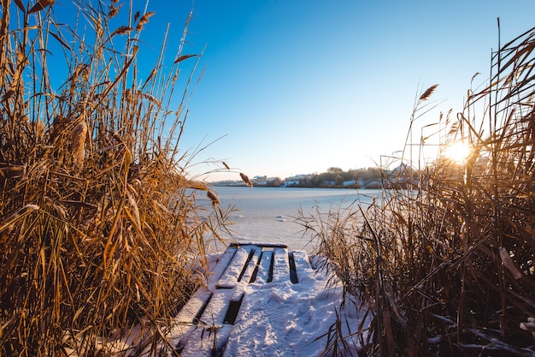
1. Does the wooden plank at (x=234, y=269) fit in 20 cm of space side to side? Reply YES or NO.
YES
